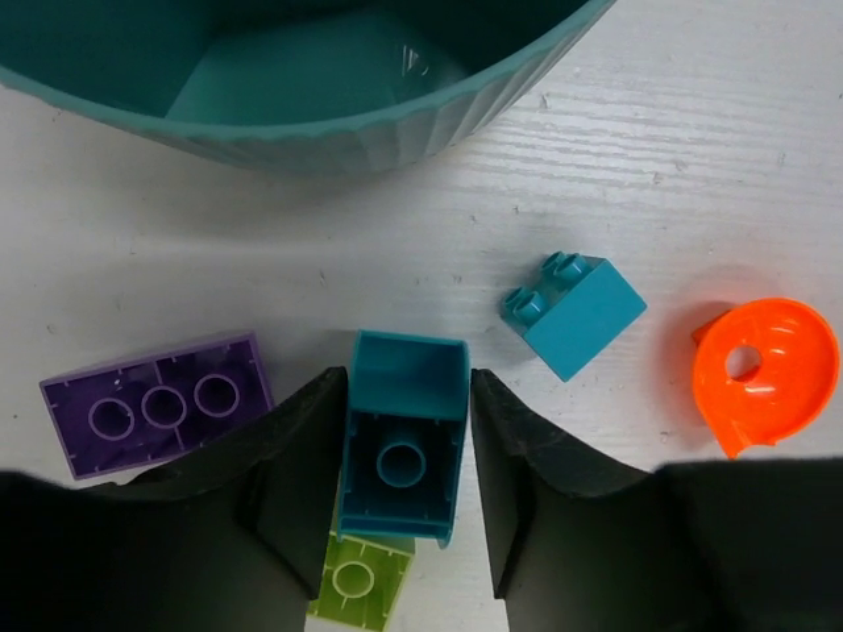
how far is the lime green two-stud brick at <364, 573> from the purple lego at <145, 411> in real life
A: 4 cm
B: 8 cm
B
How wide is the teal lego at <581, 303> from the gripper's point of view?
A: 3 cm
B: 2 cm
A
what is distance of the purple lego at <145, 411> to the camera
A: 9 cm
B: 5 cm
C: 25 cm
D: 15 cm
D
